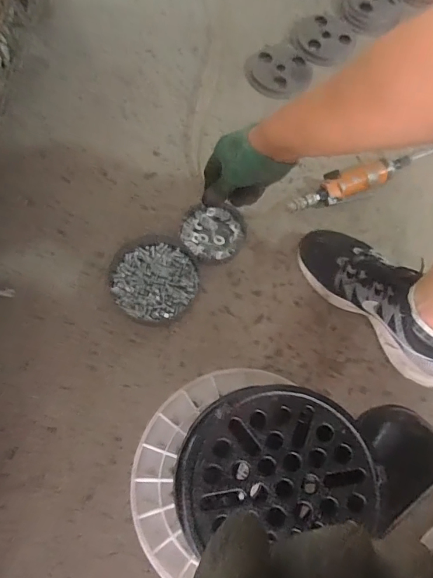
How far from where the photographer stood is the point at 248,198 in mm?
549

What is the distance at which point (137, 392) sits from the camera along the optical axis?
58.8cm

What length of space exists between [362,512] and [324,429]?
0.06 m

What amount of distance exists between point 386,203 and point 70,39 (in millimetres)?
659

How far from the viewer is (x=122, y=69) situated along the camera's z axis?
0.77 metres

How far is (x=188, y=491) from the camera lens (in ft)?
0.90

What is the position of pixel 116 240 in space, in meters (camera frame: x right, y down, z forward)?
(-0.161, -0.079, 0.660)

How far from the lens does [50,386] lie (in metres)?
0.58

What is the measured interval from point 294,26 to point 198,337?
26.31 inches

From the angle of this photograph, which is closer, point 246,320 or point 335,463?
point 335,463

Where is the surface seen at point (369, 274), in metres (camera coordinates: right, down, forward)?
(0.214, -0.021, 0.571)

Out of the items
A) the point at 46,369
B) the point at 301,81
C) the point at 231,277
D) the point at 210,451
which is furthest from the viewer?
the point at 301,81

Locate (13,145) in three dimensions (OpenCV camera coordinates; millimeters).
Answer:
(-345, -244, 695)

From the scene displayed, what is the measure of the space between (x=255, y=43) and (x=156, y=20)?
0.20 m

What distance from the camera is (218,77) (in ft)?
2.53

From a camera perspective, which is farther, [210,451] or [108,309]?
[108,309]

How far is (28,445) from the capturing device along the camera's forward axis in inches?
22.04

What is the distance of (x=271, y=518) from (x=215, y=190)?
1.306ft

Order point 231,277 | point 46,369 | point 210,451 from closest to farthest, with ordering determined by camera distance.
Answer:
point 210,451 → point 46,369 → point 231,277

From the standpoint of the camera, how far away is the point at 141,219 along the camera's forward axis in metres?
0.68

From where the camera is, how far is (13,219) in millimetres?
651

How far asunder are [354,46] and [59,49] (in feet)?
1.85
